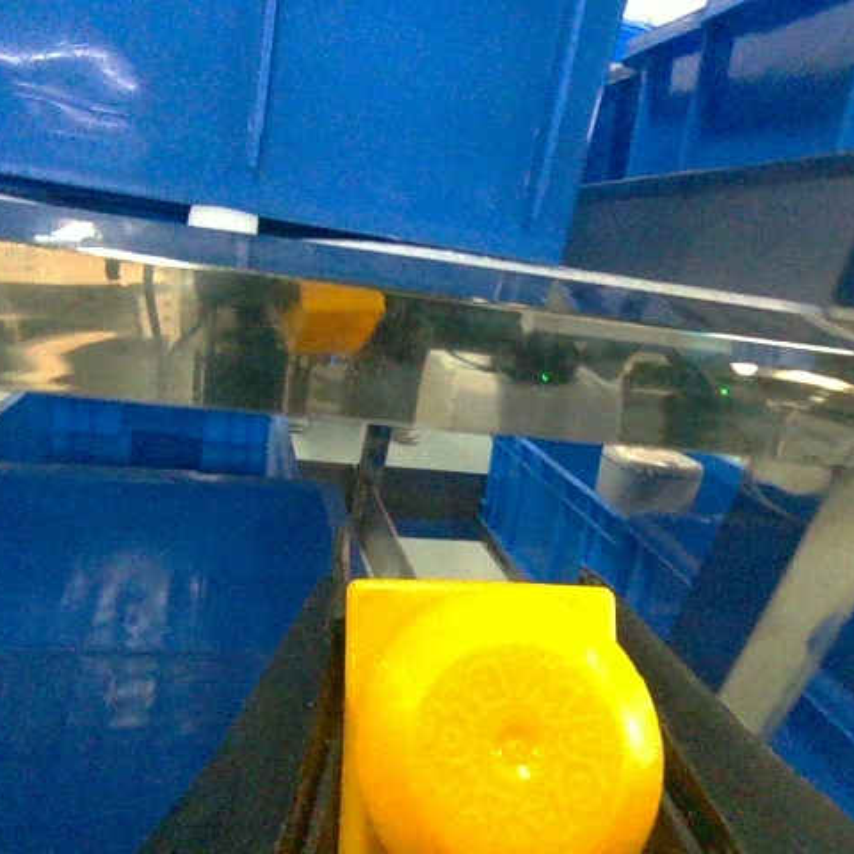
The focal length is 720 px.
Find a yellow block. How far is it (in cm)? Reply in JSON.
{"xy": [499, 721], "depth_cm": 6.5}
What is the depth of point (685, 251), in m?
0.392
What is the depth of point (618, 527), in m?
0.719
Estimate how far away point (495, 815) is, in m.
0.062
